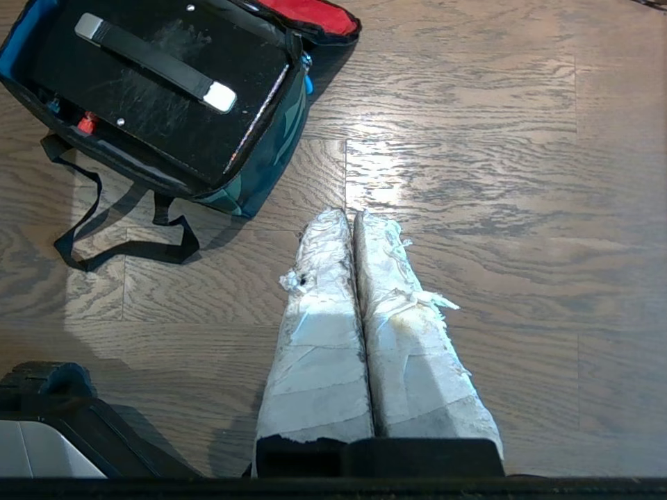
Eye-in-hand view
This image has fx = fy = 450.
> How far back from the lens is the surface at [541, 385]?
23.8 inches
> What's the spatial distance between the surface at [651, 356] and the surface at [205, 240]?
24.4 inches
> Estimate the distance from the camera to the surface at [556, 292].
24.2 inches
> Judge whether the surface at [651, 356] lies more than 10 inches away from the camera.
yes
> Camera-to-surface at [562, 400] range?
23.7 inches
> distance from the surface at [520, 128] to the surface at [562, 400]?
14.6 inches
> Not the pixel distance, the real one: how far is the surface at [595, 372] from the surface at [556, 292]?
4.6 inches
